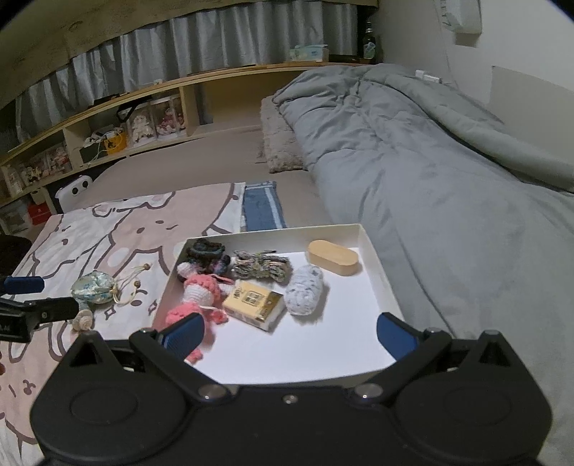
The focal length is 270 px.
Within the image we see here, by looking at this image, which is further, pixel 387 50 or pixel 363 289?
pixel 387 50

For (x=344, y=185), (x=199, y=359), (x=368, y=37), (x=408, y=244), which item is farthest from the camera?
(x=368, y=37)

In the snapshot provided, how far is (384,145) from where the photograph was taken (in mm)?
580

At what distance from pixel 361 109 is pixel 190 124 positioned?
81.5 cm

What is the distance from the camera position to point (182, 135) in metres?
1.118

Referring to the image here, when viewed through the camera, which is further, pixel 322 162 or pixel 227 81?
pixel 227 81

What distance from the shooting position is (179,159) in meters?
0.943

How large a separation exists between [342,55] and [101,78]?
139.8 centimetres

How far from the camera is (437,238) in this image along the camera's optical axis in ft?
1.037

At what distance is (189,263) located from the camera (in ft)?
1.327

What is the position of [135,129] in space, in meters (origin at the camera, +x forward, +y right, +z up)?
(1.085, -0.795, 0.603)

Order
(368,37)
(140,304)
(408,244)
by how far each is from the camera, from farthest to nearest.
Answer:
(368,37)
(140,304)
(408,244)

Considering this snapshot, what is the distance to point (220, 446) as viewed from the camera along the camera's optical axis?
3.9cm

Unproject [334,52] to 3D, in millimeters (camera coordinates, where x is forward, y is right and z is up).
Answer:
(1163, 227, 1077)

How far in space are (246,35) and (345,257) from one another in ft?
4.354

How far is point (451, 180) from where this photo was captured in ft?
1.222

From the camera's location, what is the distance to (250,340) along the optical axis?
1.133 feet

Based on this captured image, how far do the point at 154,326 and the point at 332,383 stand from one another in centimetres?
23.6

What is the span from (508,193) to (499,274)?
203 mm

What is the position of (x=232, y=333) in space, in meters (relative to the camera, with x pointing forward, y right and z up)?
(0.353, -0.084, -0.118)

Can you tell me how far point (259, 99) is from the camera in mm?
1249

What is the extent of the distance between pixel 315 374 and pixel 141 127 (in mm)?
1359

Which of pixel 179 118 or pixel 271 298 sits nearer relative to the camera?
pixel 271 298
